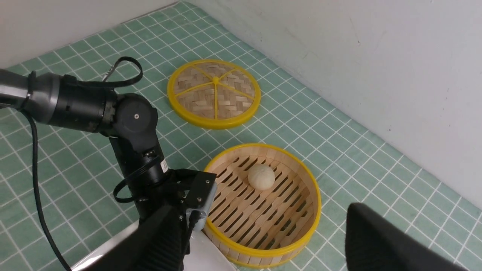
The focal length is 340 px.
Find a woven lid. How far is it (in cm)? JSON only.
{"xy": [213, 89], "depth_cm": 80.2}
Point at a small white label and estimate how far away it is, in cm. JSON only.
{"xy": [164, 166], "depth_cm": 46.4}
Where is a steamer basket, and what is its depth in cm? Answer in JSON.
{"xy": [261, 224], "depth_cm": 61.4}
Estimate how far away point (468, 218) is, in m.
0.710
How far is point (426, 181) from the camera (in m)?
0.756
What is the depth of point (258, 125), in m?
0.797
